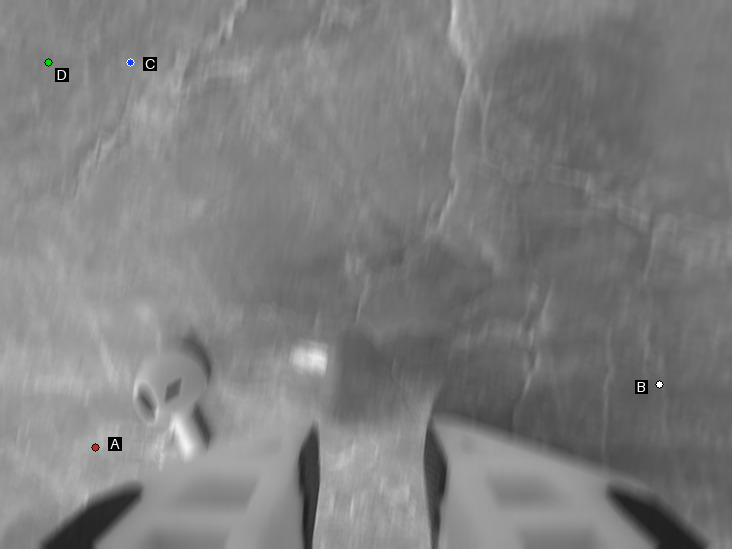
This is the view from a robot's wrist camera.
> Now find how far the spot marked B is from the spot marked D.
About 13.4 centimetres
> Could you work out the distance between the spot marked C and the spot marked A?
About 11.2 centimetres
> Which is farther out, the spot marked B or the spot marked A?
The spot marked A
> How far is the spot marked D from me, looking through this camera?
About 9.3 centimetres
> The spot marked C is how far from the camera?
About 8.7 centimetres
